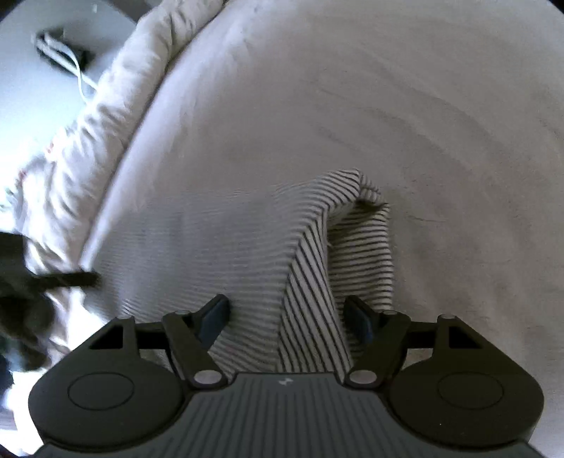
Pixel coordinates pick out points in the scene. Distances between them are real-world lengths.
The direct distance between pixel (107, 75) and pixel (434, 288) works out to 79.1 centimetres.
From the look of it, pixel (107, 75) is 47.0 centimetres from the camera.
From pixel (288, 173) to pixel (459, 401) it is 20.9 centimetres.
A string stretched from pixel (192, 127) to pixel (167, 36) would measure 46.1 centimetres.
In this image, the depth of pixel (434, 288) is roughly 13.6 centimetres.
